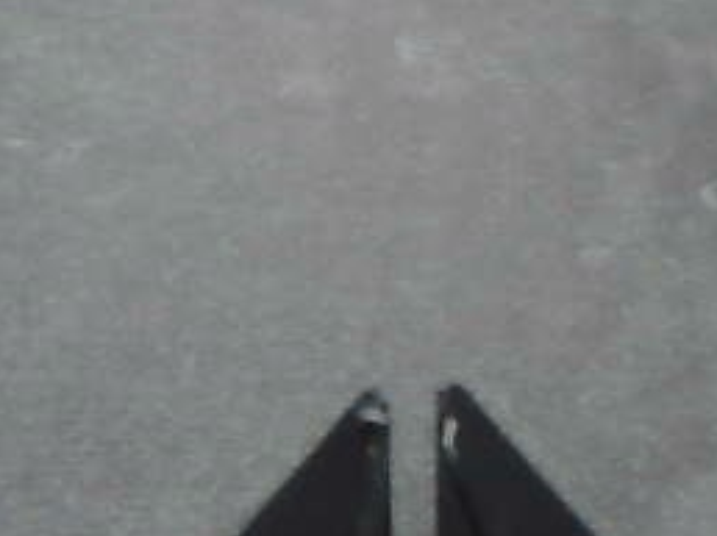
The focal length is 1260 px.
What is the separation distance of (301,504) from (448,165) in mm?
268

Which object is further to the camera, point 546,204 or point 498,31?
point 498,31

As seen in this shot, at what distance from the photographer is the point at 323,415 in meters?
0.288

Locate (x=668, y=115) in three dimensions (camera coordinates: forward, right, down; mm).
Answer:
(387, 97, -47)

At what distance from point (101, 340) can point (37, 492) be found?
4.5 cm

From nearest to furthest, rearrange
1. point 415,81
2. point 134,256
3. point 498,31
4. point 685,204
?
1. point 134,256
2. point 685,204
3. point 415,81
4. point 498,31

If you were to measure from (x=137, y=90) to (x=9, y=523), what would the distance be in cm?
16.5

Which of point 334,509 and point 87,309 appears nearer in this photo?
point 334,509

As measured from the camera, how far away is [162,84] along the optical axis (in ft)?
1.293

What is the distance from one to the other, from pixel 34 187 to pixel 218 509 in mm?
125

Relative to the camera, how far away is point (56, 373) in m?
0.298

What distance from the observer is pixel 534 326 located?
1.021 feet

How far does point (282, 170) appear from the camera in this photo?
361 mm

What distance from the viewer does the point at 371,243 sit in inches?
13.20

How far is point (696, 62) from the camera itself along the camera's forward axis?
41.2 centimetres

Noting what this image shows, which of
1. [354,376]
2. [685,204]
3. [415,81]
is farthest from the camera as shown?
[415,81]

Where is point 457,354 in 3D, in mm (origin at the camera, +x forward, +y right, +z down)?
(304, 24, 20)

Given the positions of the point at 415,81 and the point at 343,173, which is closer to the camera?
the point at 343,173

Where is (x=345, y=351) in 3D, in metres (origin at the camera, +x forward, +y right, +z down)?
(0.304, -0.003, 0.020)

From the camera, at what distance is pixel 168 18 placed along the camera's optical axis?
428 millimetres

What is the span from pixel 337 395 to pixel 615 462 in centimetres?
6.4

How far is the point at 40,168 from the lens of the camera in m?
0.358

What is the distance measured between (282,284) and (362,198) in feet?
0.139
